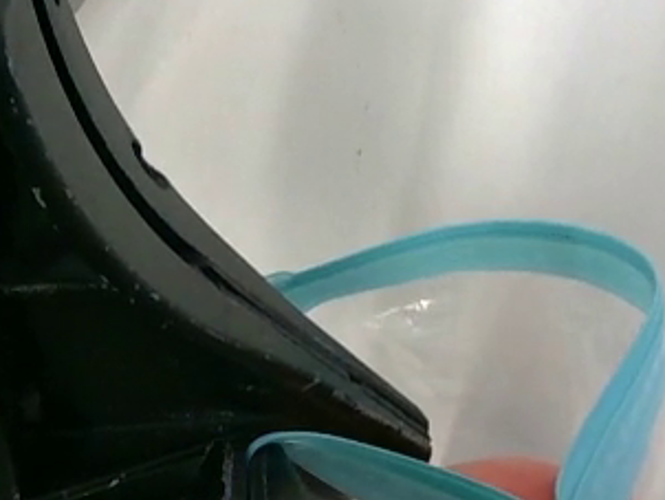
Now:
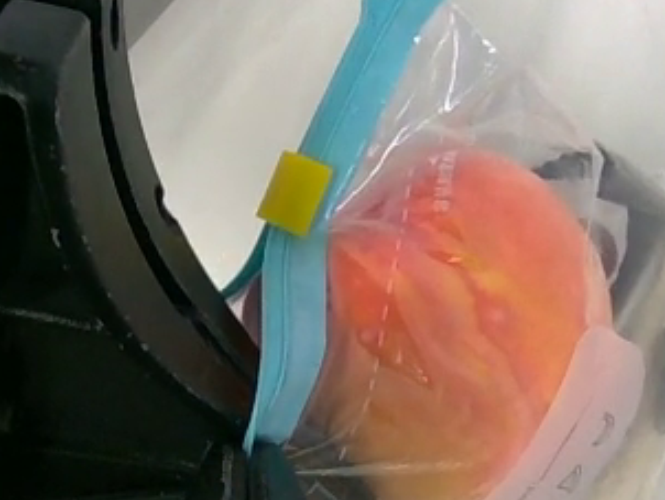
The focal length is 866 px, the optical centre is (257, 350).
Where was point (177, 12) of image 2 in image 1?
[86, 20]
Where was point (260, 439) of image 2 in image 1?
moved
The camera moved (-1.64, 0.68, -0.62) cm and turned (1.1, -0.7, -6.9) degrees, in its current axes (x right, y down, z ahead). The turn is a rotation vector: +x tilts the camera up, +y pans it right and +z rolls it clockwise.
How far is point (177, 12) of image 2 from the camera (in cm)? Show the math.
Match in image 1: (86, 20)
Lens distortion: small
Without the rotation = (86, 20) rotated by (-1.1, 0.7, 6.9) degrees = (138, 22)
Parallax in x = 138 − 177 = -39 px
Pixels from centre = 138 − 257 = -119 px
Depth = (focal length × move right − pixels from centre × move ahead) / parallax = (866 × (-1.64) − (-119) × (-0.62)) / (-39) = (-1420.24 − 73.78) / (-39) = -1494.02 / (-39) = 38.3 cm
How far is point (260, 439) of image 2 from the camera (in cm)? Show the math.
Match in image 1: it moved, so can't triangulate
Estimated depth ≈ 14.4 cm
